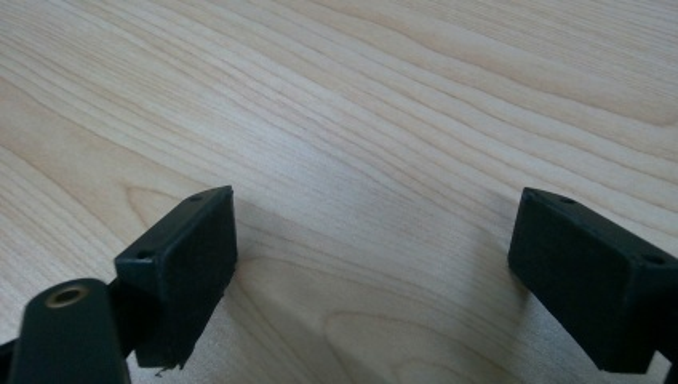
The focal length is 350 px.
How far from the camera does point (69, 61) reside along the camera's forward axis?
0.141 meters

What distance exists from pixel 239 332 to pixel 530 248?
7.7 centimetres

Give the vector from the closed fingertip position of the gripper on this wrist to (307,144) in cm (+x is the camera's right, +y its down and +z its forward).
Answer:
(-1.9, -2.3, 0.8)

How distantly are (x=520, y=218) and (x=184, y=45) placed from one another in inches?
5.57

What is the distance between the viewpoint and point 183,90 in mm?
133

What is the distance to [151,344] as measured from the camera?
2.44 inches

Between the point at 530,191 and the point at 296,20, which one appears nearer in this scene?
the point at 530,191

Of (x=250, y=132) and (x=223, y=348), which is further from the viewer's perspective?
(x=250, y=132)

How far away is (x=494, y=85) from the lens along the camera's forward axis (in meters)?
0.132

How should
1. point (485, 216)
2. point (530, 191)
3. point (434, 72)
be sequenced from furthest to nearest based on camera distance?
point (434, 72) → point (485, 216) → point (530, 191)

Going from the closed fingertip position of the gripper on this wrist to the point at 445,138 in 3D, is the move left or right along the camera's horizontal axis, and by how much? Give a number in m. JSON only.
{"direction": "right", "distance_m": 0.028}

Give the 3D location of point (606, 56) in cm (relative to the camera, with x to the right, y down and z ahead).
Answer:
(10.8, -5.4, 13.9)

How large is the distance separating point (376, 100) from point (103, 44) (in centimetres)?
11.8

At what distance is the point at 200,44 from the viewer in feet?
0.475

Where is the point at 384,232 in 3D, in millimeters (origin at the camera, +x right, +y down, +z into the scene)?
(14, 12, 105)

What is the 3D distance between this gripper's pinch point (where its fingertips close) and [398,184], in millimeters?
14

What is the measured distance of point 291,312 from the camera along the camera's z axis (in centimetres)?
9.5

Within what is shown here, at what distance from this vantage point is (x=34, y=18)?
15.4cm

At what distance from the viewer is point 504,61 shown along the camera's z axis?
5.45 inches

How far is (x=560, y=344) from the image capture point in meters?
0.090

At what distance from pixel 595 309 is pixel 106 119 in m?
0.155

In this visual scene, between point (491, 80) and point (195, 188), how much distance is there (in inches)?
4.54

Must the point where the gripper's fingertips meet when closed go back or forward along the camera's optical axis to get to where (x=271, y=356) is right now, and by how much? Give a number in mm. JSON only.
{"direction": "back", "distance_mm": 23}

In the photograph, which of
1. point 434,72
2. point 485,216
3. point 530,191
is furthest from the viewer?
point 434,72

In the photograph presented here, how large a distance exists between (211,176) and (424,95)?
0.082 meters

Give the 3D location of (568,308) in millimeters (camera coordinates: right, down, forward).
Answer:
(48, 24, 72)

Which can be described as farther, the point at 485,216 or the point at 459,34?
the point at 459,34
